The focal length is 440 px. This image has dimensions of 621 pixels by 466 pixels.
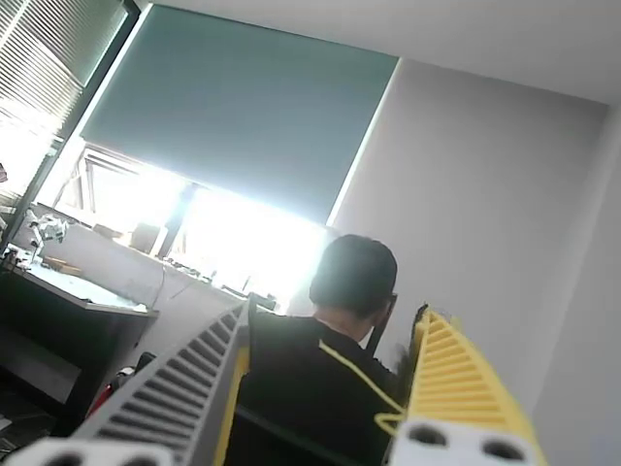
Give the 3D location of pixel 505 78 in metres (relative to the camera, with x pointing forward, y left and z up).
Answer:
(1.710, -0.791, 0.576)

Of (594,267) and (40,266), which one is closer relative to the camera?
(594,267)

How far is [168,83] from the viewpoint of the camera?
211.6 cm

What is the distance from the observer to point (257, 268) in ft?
6.429

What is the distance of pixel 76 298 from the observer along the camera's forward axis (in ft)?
5.454

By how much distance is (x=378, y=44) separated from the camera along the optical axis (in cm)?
183.7

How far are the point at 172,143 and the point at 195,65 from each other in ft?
1.309

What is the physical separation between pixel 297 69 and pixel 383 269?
1303 mm

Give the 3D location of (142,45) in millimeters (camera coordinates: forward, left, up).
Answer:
(2205, 785, 907)

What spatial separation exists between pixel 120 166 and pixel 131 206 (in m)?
0.223

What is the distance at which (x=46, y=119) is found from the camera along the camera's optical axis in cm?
193.1

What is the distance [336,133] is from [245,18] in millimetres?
728

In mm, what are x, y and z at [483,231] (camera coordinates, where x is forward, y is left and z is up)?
(1635, -679, -14)

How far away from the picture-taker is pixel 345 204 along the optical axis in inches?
70.23

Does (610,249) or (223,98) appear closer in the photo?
(610,249)

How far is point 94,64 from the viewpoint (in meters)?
2.053

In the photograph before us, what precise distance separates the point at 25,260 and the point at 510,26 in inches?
82.62

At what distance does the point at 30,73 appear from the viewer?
1.767 m

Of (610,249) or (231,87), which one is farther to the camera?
(231,87)

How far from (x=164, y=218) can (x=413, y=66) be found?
132.4 cm

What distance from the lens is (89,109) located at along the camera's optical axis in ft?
7.109
